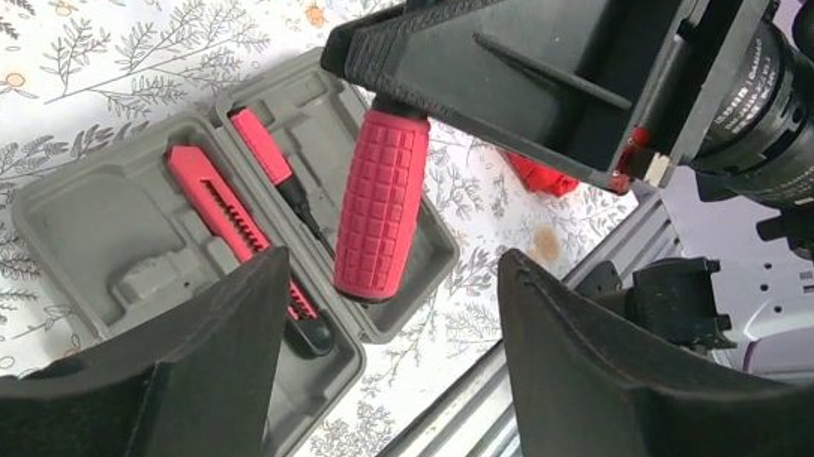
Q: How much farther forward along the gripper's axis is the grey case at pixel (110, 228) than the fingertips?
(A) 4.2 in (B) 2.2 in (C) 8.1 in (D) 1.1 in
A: A
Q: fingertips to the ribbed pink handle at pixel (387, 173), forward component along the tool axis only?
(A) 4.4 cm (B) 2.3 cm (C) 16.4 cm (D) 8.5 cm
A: B
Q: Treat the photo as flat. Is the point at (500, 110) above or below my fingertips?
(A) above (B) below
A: A
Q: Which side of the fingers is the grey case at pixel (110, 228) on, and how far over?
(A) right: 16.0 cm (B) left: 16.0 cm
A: B
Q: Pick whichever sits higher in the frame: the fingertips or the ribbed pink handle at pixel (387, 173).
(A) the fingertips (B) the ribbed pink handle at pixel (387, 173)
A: B
